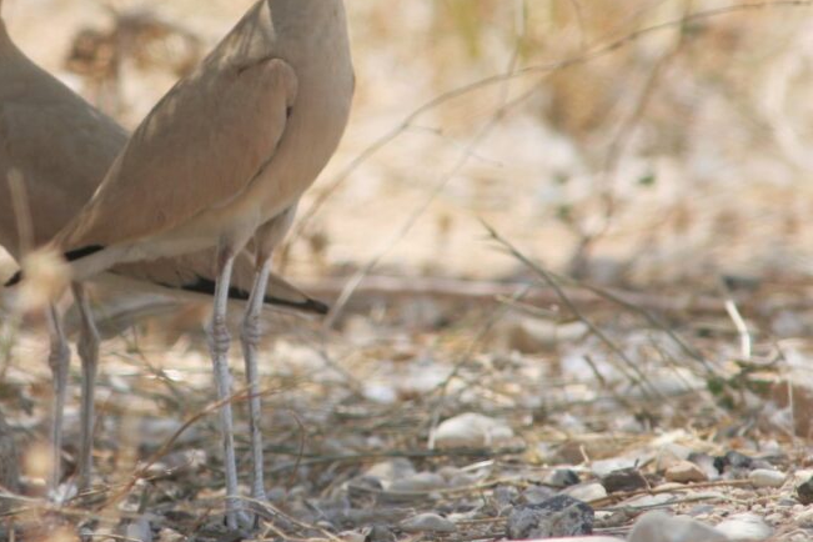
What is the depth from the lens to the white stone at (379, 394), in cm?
964.1
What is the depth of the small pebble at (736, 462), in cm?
768.4
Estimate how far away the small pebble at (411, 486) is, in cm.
803.9
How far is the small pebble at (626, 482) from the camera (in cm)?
743.4
